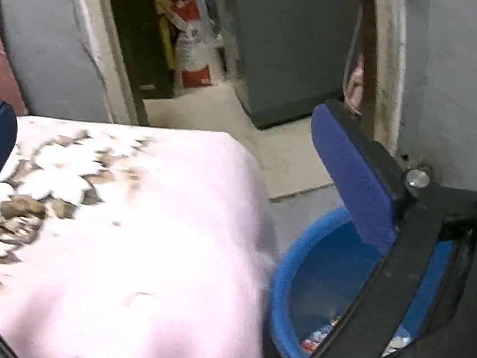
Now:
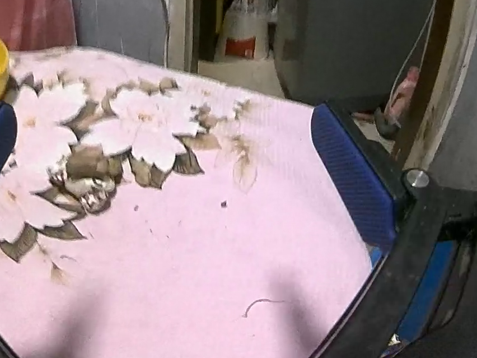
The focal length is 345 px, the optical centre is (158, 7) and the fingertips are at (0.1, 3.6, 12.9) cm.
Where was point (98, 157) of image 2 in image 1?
[20, 200]
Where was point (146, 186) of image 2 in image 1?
[63, 217]
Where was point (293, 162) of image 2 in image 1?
[176, 183]
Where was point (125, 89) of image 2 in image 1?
[46, 146]
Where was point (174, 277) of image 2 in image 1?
[81, 280]
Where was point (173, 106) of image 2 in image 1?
[82, 152]
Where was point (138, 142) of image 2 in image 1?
[56, 185]
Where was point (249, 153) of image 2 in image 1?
[140, 181]
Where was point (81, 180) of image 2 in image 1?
[13, 219]
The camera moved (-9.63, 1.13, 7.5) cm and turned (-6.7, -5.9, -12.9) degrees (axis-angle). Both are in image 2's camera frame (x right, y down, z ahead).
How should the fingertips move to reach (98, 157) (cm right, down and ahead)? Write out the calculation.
Same point in image 1: (20, 200)
Lens distortion: too large to triangulate
Depth ≈ 24.0 cm
Right of the camera ≈ -4.5 cm
Down from the camera ≈ 11.3 cm
From the fingertips = (right, down, depth) − fingertips = (-4.5, 11.3, 24.0) − (0.1, 3.6, 12.9) = (-4.6, 7.7, 11.1) cm
If I closed now, would that point be between the fingertips? no
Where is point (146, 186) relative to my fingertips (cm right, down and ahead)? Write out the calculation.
Same point in image 1: (63, 217)
Lens distortion: too large to triangulate
Depth ≈ 24.8 cm
Right of the camera ≈ -0.9 cm
Down from the camera ≈ 14.2 cm
From the fingertips = (right, down, depth) − fingertips = (-0.9, 14.2, 24.8) − (0.1, 3.6, 12.9) = (-1.0, 10.6, 11.9) cm
If I closed now, would that point be between the fingertips? no
